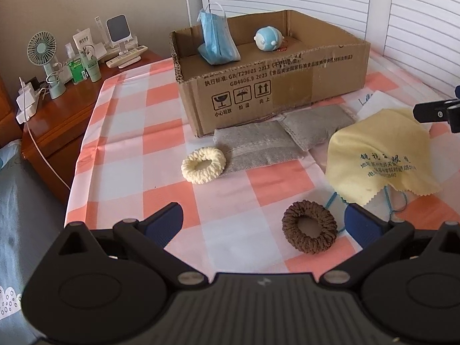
**In the photo, is the cream scrunchie near 208,174 right or left of the yellow cloth near 382,150?**
left

**In the photo, compared with the brown scrunchie near 308,245, is the cream scrunchie near 208,174 down or up?**
up

**Would carrying the blue face mask to the yellow cloth near 382,150 move it farther from the camera or closer to the camera?**
closer

**Toward the cream scrunchie near 208,174, does the blue face mask need to move up or down in the image?**
down

**Is the width of the cream scrunchie near 208,174 greater than 0.018 meters? Return a boolean.**
true

**Which direction, right or left, would a robot push the cream scrunchie near 208,174 to get it to the brown scrunchie near 308,245?**
right

**Someone wants to drag the cardboard box near 323,63 to the cream scrunchie near 208,174. Do they drag it right or left in the picture?**
left

